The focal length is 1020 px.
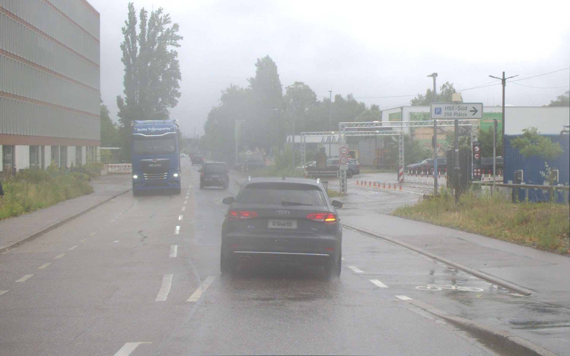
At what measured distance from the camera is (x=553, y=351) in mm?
8116

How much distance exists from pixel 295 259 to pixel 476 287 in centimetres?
246

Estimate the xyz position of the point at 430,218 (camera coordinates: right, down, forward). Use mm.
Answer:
(4122, 1220, 28382)

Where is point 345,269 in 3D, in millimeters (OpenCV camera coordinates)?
(835, 1274, 13717)

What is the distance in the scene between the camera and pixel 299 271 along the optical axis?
1375cm

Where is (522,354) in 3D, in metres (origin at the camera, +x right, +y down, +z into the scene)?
(1.94, 1.45, 8.22)

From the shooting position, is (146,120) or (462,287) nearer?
(462,287)

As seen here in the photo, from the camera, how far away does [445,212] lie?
29.0 meters

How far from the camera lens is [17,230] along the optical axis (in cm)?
2493

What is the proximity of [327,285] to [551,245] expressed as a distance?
21.7 feet

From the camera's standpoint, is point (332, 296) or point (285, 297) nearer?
point (285, 297)

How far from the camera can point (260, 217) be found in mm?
13808

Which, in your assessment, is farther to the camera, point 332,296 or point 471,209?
point 471,209

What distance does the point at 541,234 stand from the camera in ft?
66.5

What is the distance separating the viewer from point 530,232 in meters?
21.1

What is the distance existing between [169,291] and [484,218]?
46.6 ft

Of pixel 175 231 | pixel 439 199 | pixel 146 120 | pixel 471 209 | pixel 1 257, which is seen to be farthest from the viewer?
pixel 146 120

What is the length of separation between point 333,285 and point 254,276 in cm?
121

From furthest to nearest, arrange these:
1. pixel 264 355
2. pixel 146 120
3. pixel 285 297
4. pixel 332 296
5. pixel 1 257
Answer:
pixel 146 120
pixel 1 257
pixel 332 296
pixel 285 297
pixel 264 355

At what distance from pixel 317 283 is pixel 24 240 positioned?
1051 cm

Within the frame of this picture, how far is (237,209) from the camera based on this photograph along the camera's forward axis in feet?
45.6

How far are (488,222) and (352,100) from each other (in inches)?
313

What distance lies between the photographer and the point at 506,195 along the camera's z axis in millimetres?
28554
